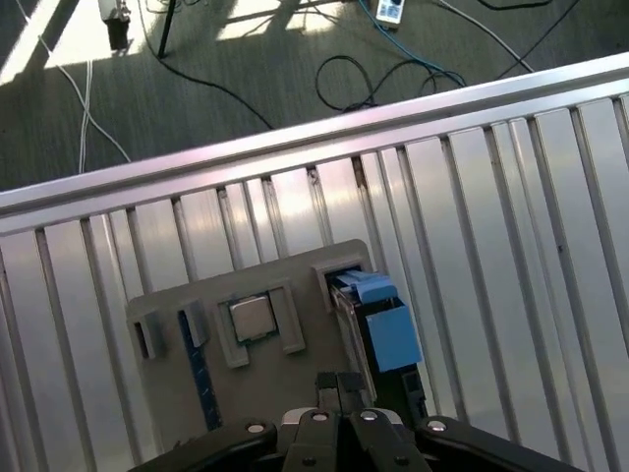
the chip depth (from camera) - 12.4 in
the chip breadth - 1.3 in
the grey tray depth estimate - 12.8 in
